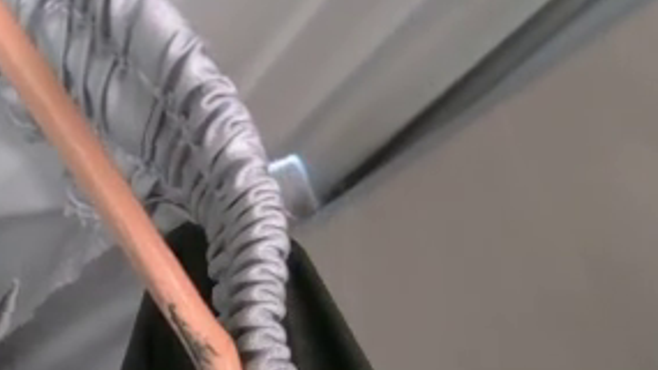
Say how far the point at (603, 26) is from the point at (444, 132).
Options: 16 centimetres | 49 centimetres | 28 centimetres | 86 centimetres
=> 28 centimetres
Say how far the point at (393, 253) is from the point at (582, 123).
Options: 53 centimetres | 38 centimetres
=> 38 centimetres
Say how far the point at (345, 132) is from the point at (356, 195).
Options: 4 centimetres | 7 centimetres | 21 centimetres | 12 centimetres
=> 21 centimetres
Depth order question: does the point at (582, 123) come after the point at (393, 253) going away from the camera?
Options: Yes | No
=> No
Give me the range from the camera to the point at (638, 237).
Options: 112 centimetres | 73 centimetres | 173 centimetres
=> 112 centimetres
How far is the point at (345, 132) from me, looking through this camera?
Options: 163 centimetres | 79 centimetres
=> 163 centimetres
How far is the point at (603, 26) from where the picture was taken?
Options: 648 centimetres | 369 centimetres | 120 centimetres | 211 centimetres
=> 120 centimetres
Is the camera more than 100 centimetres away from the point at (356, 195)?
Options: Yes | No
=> Yes
